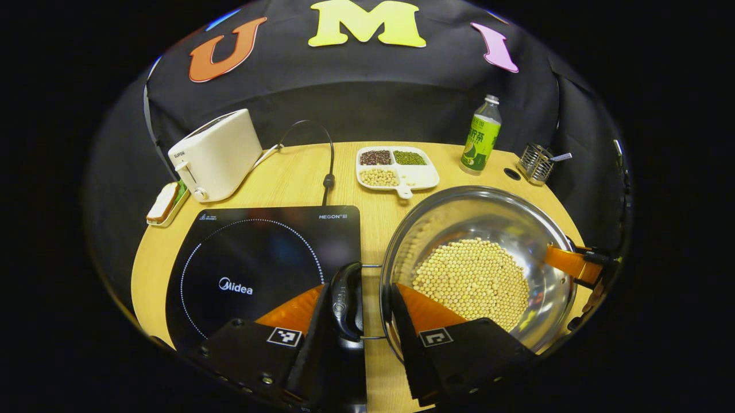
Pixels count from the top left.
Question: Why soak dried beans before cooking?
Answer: So they cook faster

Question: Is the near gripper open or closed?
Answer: Open, around a black handle

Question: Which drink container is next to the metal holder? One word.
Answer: Bottle

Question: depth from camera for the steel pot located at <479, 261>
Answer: Roughly 7.8 inches from the viewpoint.

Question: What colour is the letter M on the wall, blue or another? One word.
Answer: Yellow

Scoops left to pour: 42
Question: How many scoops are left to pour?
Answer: There are 42 scoops left to pour.

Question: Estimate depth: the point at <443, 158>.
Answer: Roughly 15.5 inches from the viewpoint.

